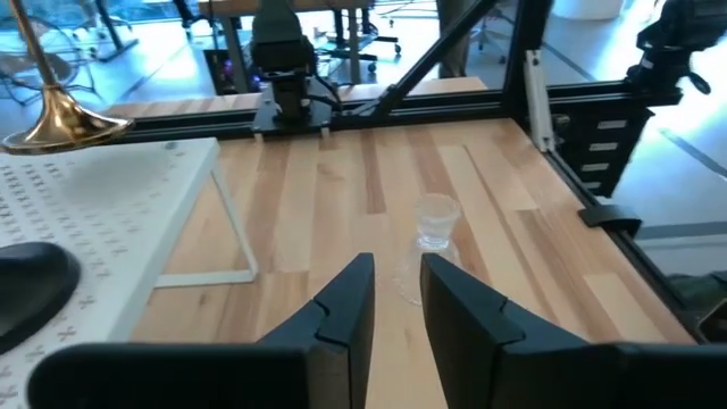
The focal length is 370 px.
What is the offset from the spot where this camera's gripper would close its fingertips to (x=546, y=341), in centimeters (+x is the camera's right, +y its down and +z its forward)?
(1.9, 0.2, -5.2)

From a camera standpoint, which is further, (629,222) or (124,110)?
(124,110)

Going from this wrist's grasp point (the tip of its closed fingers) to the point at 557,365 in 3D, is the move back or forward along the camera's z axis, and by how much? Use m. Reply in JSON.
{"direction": "back", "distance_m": 0.066}

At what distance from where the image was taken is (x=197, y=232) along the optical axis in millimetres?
448

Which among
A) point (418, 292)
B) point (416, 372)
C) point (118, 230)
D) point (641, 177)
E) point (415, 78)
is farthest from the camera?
point (641, 177)

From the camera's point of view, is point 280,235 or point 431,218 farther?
point 280,235

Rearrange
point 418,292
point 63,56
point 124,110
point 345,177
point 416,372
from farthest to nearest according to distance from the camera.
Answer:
point 63,56 > point 124,110 > point 345,177 > point 418,292 > point 416,372

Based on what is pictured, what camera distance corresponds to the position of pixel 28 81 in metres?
3.182

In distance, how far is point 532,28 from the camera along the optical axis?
0.535 m

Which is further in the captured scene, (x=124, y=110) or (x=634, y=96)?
(x=124, y=110)

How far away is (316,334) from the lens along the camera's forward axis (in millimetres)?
61

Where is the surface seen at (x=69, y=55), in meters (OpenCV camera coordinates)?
(-2.782, -1.446, 3.421)

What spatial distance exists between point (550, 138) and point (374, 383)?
439 millimetres

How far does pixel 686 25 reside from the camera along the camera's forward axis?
1.779 ft

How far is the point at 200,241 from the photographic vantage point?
435mm

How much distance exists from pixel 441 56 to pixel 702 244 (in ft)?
5.162

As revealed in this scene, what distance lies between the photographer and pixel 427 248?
33.2 cm

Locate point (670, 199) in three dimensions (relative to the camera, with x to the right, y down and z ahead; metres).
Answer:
(1.419, -0.044, 1.693)

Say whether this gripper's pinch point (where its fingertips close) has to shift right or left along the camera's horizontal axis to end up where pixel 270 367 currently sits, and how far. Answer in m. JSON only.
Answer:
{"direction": "left", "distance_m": 0.019}

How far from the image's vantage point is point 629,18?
3764 millimetres

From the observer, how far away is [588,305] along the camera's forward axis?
1.095ft

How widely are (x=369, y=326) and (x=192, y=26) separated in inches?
202.72

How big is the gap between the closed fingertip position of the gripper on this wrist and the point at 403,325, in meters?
0.239

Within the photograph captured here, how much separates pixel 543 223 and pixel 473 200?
0.085m

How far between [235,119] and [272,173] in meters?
0.190

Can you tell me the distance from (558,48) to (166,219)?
3.777 metres

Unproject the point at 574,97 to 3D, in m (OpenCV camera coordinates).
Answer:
(0.356, -0.191, 0.624)
